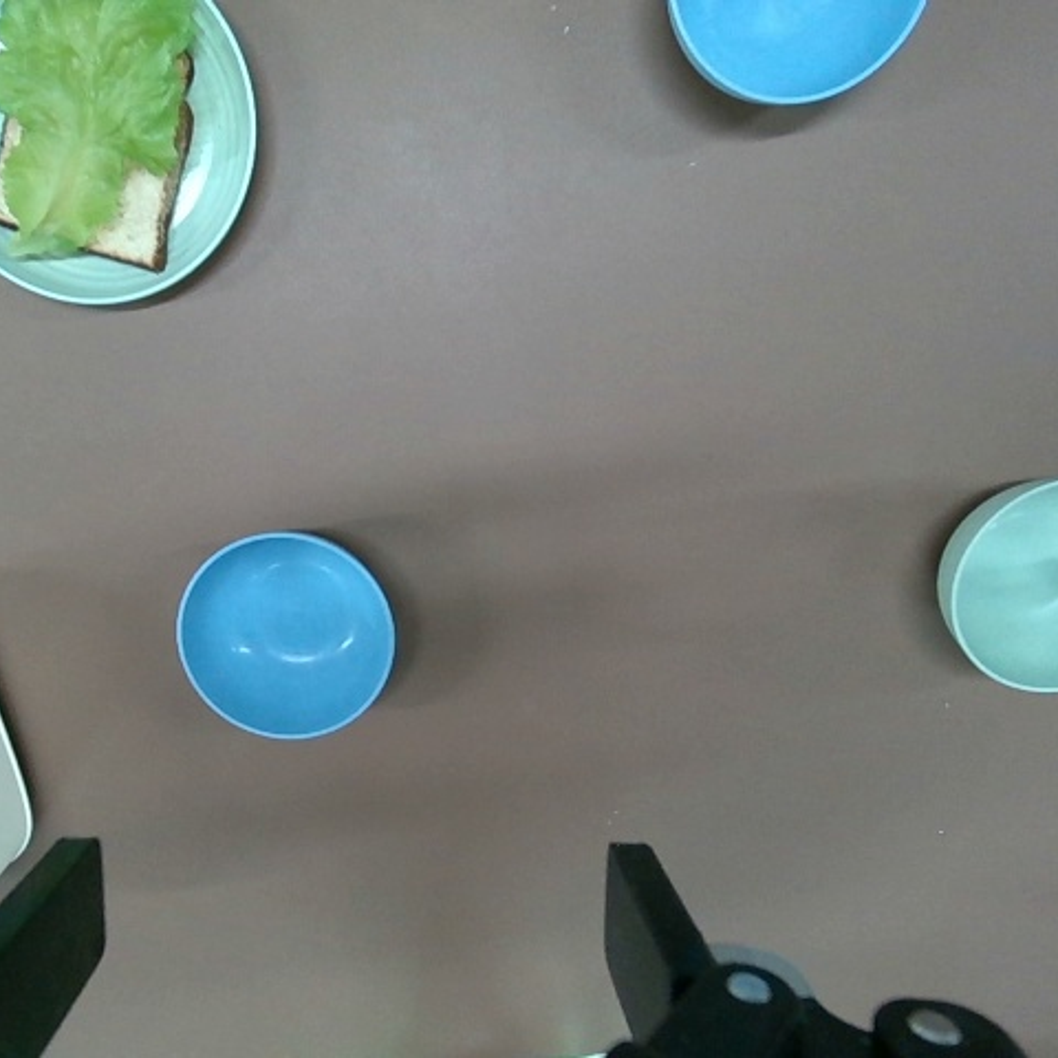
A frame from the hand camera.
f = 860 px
**How distant is the pale green bowl @ (1026,563) from the blue bowl @ (285,629)? Tell me briefly.**
I'd say 485 mm.

**Planning a pinch grasp: is the blue bowl @ (285,629) narrower than the 300 mm finger gap?**
yes

**depth of the blue bowl @ (285,629)
Tell me briefly.**
Roughly 573 mm.

